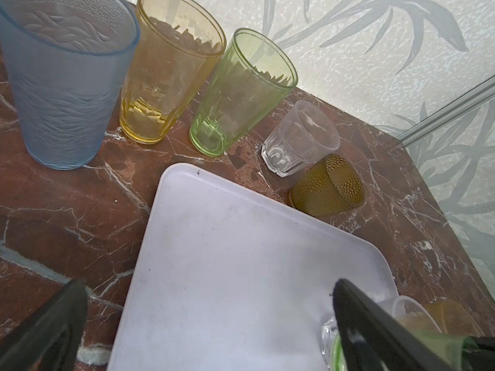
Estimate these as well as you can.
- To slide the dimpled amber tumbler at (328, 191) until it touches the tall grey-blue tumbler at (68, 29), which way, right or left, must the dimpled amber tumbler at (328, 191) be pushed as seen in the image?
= left
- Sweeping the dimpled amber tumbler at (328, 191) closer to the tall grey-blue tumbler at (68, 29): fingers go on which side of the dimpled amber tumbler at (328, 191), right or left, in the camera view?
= right
